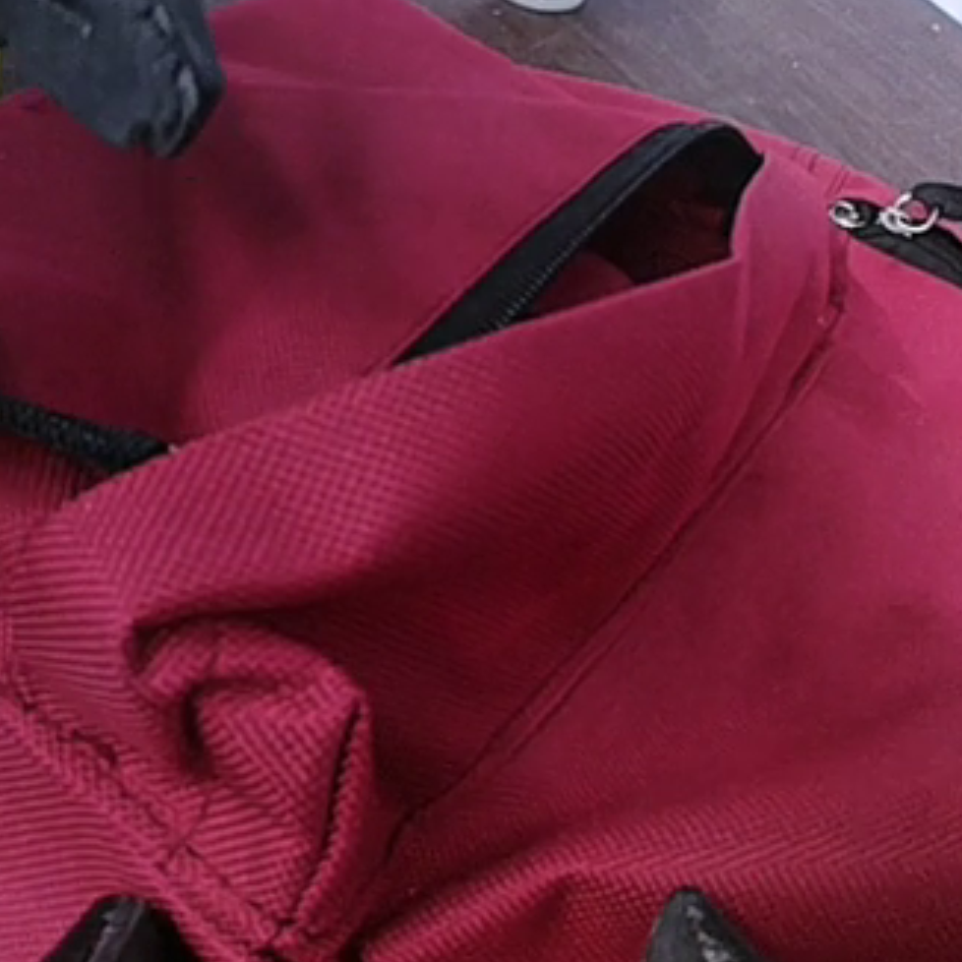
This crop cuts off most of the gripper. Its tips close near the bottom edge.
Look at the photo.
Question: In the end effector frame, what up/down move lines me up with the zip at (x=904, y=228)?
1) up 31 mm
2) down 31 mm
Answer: 1

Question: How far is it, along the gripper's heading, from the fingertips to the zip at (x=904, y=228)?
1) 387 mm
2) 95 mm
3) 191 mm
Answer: 3

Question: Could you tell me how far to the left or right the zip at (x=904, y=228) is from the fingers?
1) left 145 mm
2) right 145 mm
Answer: 2

